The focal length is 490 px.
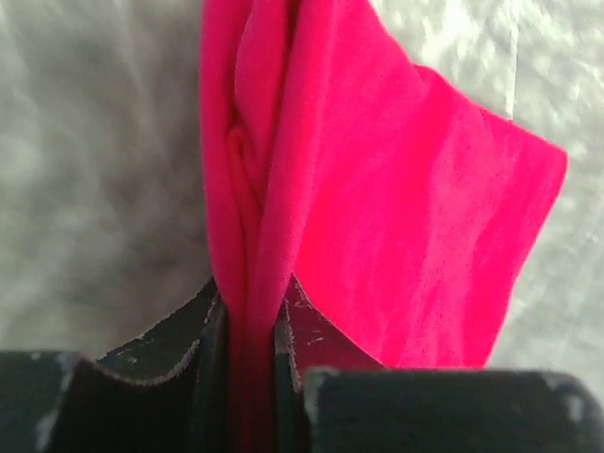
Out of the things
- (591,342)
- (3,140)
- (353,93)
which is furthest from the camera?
(591,342)

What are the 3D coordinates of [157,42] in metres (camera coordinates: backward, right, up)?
(-0.149, -0.046, 0.058)

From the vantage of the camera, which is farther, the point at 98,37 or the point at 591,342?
the point at 591,342

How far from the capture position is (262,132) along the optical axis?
0.124 m

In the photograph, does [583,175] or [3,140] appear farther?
[583,175]

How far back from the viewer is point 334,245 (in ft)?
0.631

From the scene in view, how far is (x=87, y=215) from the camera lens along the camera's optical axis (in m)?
0.149

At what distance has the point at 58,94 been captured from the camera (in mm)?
136

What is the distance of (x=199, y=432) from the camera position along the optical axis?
67 mm

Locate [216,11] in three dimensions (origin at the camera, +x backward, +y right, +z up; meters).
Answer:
(-0.143, -0.026, 0.065)

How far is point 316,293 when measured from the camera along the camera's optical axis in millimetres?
186

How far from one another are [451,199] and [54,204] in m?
0.176

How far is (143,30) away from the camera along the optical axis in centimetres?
14.6

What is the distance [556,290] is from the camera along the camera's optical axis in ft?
1.112

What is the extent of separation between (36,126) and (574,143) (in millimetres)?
303

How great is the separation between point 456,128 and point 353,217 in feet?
0.229

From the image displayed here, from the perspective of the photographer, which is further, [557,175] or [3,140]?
[557,175]

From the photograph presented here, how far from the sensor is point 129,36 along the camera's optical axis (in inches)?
5.65

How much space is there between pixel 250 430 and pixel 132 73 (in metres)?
0.109

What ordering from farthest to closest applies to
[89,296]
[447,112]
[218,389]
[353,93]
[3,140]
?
[447,112] > [353,93] > [89,296] > [3,140] > [218,389]

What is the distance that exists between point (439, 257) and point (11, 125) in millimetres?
193

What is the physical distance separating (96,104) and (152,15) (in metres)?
0.033

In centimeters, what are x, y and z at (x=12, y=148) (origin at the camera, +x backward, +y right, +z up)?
(-13.3, -8.3, 2.2)
